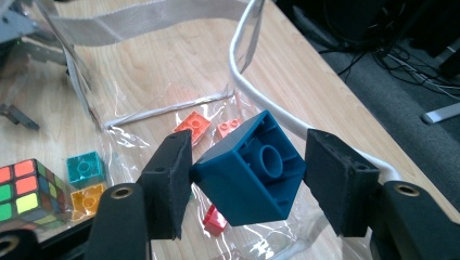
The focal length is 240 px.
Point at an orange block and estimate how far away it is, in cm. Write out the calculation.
Location: (195, 122)
Edges: (183, 120), (203, 135)
Size in the image = sqrt((203 - 183)^2 + (135 - 120)^2) = 25 px
Physical size ≈ 3.5 cm
Distance from the camera = focal length * physical size / size in the image = 240 * 3.5 / 25 = 33.6 cm
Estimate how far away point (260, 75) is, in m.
0.420
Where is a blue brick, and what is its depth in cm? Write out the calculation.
Location: (85, 166)
Edges: (81, 155), (89, 185)
Size in the image = sqrt((89 - 81)^2 + (185 - 155)^2) = 31 px
Physical size ≈ 3.6 cm
Distance from the camera = focal length * physical size / size in the image = 240 * 3.6 / 31 = 27.9 cm
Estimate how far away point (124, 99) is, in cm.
35.2
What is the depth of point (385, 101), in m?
1.397
